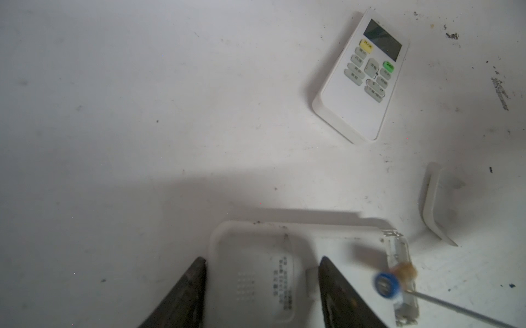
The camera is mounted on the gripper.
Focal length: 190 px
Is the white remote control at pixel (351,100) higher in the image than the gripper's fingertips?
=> yes
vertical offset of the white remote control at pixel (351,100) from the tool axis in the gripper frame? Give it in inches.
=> up 2.5 in
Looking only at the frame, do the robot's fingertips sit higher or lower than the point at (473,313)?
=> higher
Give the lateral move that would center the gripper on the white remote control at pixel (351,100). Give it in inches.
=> right 2.7 in
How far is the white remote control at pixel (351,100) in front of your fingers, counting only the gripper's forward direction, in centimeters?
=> about 8.0 cm
